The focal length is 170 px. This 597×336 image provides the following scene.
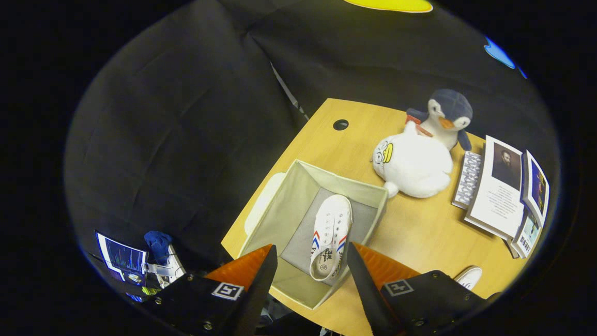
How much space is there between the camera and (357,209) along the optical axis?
1.330ft

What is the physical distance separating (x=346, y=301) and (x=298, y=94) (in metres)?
1.114

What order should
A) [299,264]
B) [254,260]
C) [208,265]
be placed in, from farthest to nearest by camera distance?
[208,265] > [299,264] > [254,260]

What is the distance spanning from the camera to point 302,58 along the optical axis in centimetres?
63.4

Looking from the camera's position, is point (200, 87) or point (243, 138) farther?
point (243, 138)

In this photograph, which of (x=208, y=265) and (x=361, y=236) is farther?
(x=208, y=265)

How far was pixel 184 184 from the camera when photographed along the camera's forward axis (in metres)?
0.769

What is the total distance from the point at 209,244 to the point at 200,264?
0.918 ft

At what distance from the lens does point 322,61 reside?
0.587 m

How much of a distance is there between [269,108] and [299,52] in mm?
427

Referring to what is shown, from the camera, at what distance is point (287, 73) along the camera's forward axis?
0.802 meters

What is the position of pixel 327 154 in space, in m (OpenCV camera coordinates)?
(0.097, -0.054, 0.563)

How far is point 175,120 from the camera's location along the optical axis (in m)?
0.600

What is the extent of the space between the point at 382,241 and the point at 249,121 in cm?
89.2

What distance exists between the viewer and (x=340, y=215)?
35.0cm

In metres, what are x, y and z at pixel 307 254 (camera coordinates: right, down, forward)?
(0.020, 0.263, 0.396)

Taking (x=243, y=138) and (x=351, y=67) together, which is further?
(x=243, y=138)

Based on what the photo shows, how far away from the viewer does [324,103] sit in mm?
741

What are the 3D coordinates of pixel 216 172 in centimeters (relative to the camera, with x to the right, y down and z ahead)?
(-46.9, 2.1, 88.9)

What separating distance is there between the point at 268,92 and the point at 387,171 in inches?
32.50

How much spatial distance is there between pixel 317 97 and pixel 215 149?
2.088 feet

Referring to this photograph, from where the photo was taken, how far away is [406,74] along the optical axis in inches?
15.52

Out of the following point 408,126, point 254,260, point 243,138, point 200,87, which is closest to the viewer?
point 254,260
